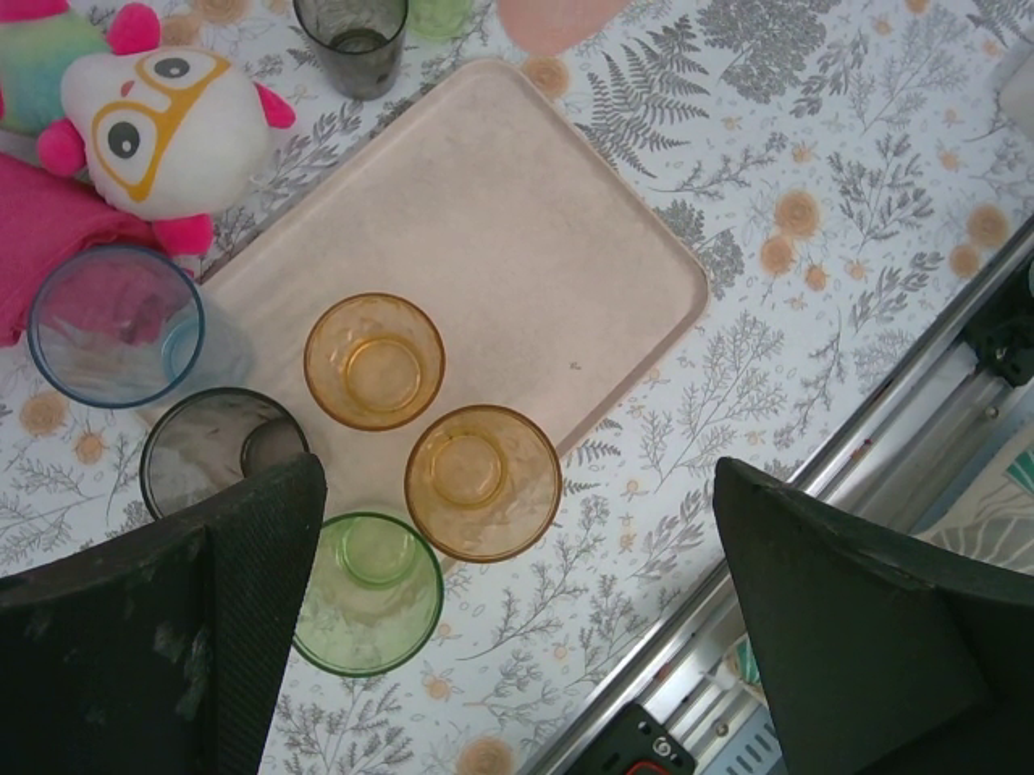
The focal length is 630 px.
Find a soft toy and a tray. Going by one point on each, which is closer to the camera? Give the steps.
Soft toy: pixel (167, 125), depth ~ 38.2 cm
Tray: pixel (479, 210), depth ~ 48.6 cm
Compare the depths: 38.2 < 48.6
Answer: soft toy
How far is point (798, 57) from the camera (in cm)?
53.6
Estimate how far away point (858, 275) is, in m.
0.529
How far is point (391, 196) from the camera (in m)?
0.477
